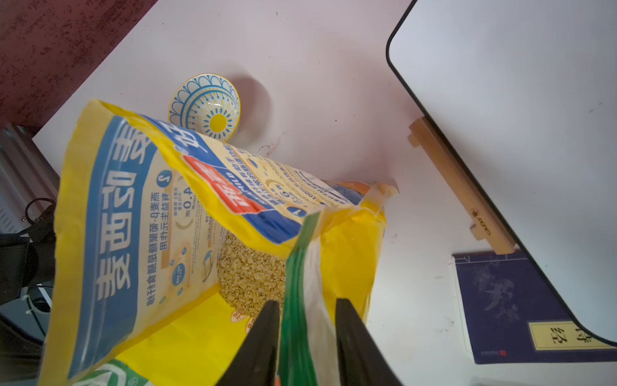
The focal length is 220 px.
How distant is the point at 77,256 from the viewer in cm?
11.2

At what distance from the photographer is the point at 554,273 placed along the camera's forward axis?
0.813 ft

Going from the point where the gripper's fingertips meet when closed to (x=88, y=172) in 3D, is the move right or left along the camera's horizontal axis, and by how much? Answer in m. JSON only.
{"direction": "left", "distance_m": 0.122}

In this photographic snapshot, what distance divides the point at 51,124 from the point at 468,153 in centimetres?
74.5

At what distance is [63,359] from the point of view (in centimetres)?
10.4

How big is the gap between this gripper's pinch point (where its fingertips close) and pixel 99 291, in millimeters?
122

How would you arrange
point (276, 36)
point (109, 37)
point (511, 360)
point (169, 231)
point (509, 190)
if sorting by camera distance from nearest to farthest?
point (169, 231) < point (509, 190) < point (511, 360) < point (276, 36) < point (109, 37)

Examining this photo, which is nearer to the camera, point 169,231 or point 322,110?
point 169,231

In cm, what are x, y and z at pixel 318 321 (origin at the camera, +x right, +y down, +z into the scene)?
(0.5, 4.8, 8.5)

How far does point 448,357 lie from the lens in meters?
0.305

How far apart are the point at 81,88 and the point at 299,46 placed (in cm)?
45.0

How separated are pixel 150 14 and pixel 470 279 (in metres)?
0.723

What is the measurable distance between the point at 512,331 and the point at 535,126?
252mm

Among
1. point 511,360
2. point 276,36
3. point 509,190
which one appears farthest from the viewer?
point 276,36

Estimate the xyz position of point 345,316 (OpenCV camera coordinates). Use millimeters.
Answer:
(14, 41, 75)

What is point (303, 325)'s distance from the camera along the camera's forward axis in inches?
3.26

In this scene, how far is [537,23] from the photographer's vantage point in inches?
7.30

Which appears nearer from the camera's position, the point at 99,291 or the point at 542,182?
the point at 99,291

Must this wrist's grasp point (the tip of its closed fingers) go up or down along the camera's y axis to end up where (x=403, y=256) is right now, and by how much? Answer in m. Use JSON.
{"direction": "down", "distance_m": 0.044}

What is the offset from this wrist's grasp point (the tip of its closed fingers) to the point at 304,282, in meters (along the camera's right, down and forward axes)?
(-0.001, -0.014, -0.004)

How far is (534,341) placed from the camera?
0.284 m

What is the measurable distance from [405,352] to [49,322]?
37.5 cm

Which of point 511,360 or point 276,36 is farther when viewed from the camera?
point 276,36

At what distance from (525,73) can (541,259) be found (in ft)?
0.648

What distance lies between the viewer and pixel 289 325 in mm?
81

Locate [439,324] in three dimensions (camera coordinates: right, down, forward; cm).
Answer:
(19.3, 18.1, 31.1)

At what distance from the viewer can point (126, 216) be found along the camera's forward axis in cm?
14.7
